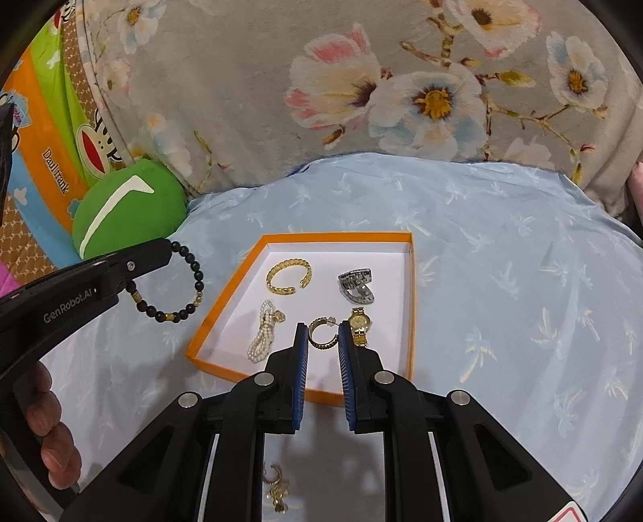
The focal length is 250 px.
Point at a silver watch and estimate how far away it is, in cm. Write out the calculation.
Location: (357, 287)
Edge pixels: (340, 289), (367, 286)
Span in the image = sqrt((367 - 340)^2 + (289 - 286)^2) = 27 px
Physical span: about 3.0 cm
Distance = focal length * physical span / span in the image = 250 * 3.0 / 27 = 27.8 cm
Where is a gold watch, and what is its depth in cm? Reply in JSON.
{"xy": [359, 324], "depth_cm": 23.4}
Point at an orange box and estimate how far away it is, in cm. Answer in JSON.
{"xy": [225, 305], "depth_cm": 27.2}
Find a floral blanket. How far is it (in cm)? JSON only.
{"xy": [361, 80], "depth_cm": 31.8}
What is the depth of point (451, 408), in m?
0.063
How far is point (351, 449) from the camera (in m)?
0.150
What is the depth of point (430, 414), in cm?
6.7
